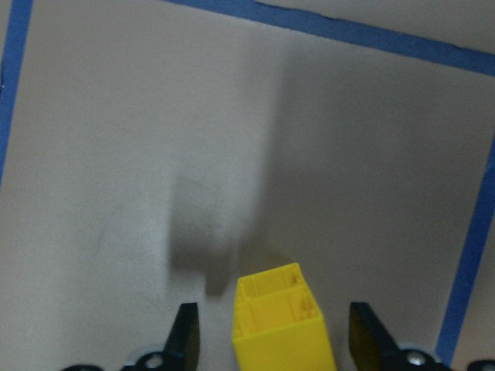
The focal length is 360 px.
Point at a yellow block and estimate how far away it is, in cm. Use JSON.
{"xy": [281, 320], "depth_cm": 12.8}
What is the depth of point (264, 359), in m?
0.122
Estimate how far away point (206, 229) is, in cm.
18.0
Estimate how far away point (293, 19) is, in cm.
17.2
